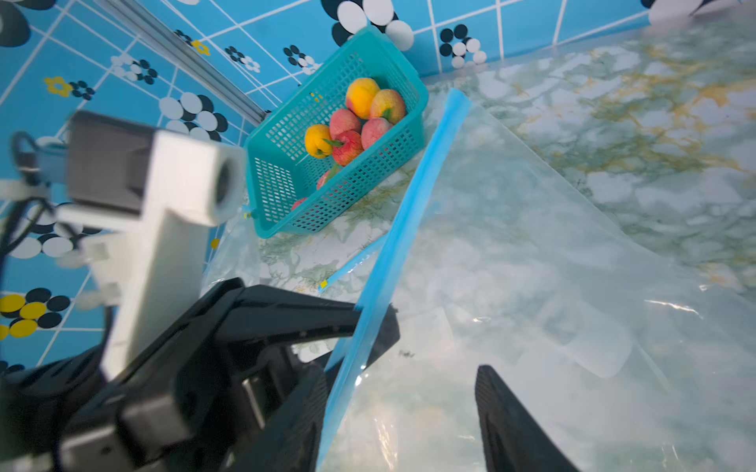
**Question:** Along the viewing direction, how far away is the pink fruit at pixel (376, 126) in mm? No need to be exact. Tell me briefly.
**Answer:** Roughly 456 mm.

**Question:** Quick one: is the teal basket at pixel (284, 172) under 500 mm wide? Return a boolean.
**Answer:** True

